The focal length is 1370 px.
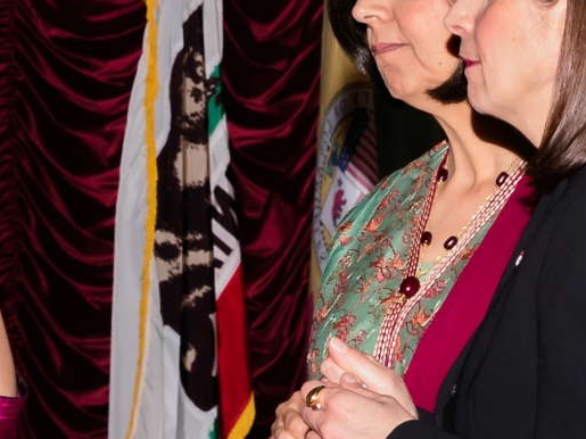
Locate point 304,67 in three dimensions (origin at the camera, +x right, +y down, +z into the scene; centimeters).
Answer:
(3, -42, 382)

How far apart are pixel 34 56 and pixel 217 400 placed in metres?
1.27

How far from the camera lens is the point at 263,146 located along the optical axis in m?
3.84

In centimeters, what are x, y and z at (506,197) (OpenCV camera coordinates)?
(31, -3, 204)

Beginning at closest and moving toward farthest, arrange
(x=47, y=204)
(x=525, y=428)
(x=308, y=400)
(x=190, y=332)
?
(x=525, y=428), (x=308, y=400), (x=190, y=332), (x=47, y=204)

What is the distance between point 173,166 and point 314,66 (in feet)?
1.95

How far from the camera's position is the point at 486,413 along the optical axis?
1380 mm

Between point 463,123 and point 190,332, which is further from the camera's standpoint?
point 190,332

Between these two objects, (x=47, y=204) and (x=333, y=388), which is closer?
(x=333, y=388)

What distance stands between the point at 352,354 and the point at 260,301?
2378 millimetres

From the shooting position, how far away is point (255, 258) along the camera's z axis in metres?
3.85

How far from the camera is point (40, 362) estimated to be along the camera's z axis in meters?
4.05

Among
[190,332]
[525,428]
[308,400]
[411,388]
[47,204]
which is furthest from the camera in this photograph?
[47,204]

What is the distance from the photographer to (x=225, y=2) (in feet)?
12.6

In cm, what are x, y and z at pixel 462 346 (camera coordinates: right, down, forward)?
(23, 17, 187)

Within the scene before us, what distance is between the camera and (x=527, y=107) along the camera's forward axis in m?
1.45

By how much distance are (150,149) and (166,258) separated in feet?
0.92

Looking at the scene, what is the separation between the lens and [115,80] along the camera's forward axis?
3965 mm

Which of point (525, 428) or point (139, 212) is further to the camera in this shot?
point (139, 212)

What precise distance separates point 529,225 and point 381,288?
2.17 feet

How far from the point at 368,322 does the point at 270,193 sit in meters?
1.78

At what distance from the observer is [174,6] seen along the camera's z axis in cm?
341

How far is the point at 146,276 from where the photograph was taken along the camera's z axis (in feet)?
11.4
